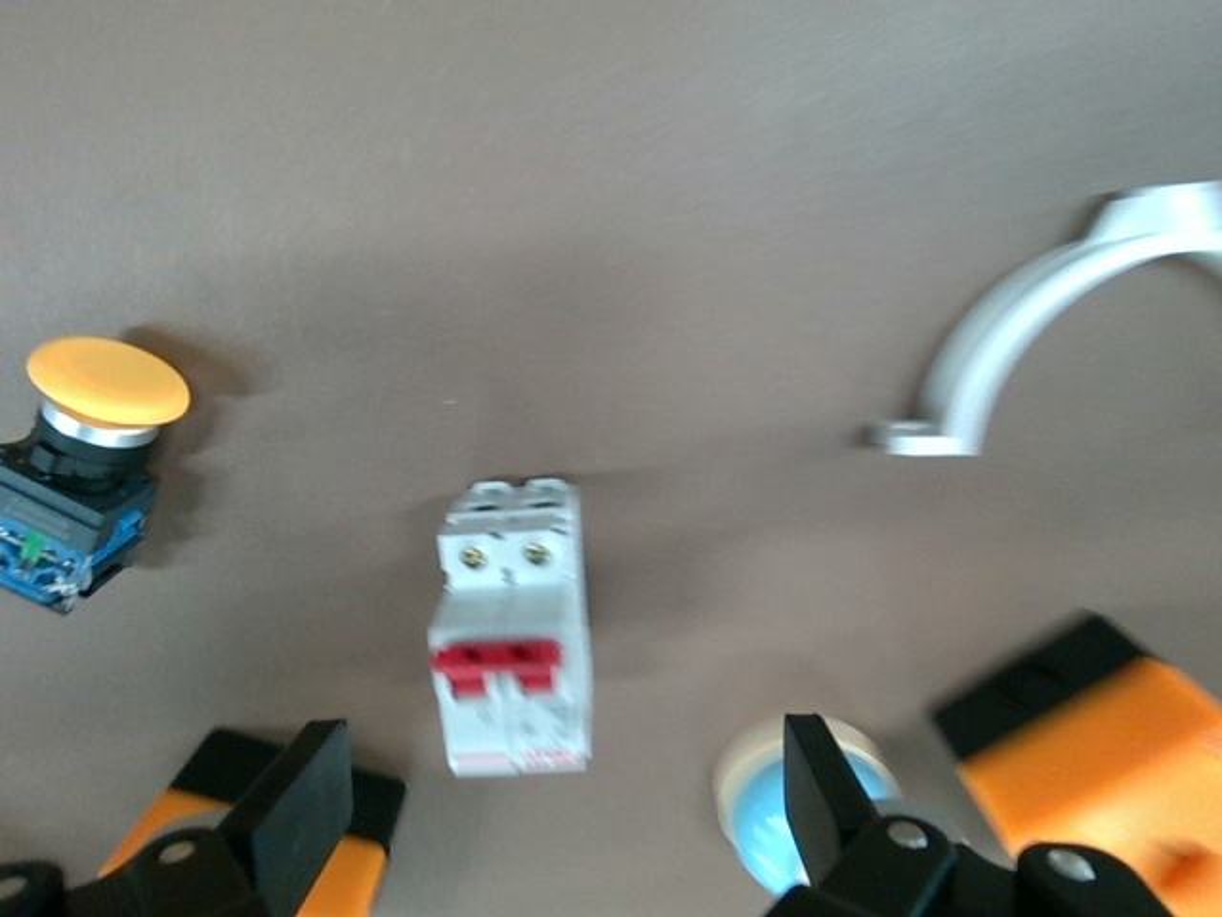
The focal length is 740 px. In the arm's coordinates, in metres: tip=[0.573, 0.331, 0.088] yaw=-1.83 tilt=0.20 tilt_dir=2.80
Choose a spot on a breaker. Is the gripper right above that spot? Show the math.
Breaker: at (510, 652)
Going straight down, the gripper lands at: (573, 659)
Offset right in the image ≈ -0.016 m
Offset up in the image ≈ 0.004 m
Image right, in the arm's axes = (cos(yaw), sin(yaw)) = (cos(-1.83), sin(-1.83)) = (-0.256, -0.967)
Image up, in the arm's axes = (-sin(yaw), cos(yaw)) = (0.967, -0.256)
Move = offset right × image right + offset up × image up = -0.016 × (-0.256, -0.967) + 0.004 × (0.967, -0.256) = (0.008, 0.014) m
Goal = tip + move = (0.573, 0.331) + (0.008, 0.014) = (0.581, 0.345) m
Length of the move = √(0.008² + 0.014²) = 0.016 m
Lined up (within 0.02 m)? 0.016 < 0.02, so yes
